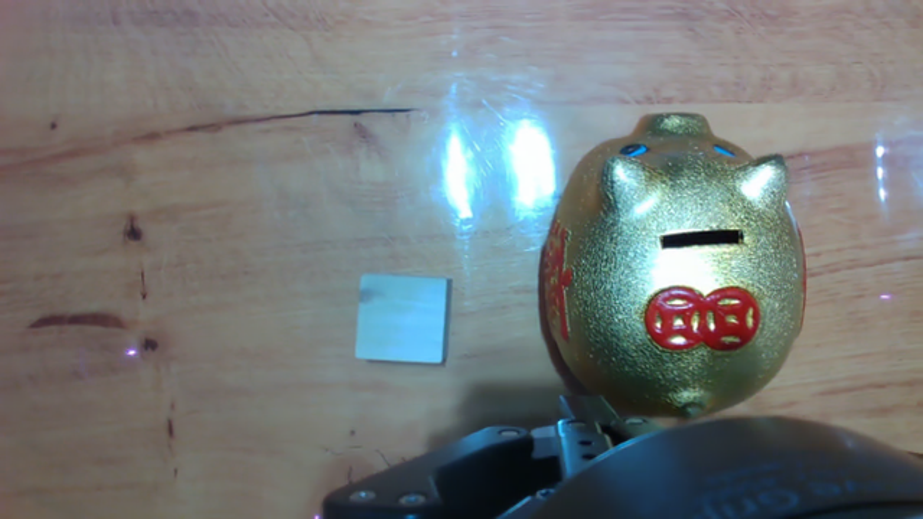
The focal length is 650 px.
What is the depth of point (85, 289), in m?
0.42
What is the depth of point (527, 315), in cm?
41.9
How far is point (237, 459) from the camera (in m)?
0.42
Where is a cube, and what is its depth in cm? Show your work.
Position in the image: (401, 317)
Endpoints: (358, 315), (447, 321)
Apparent size = √((447 − 358)² + (321 − 315)²) = 89 px
True size ≈ 5.2 cm
Depth = focal length × true size / apparent size = 650 × 5.2 / 89 = 38.0 cm
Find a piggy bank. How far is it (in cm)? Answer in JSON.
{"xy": [675, 270], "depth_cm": 29.8}
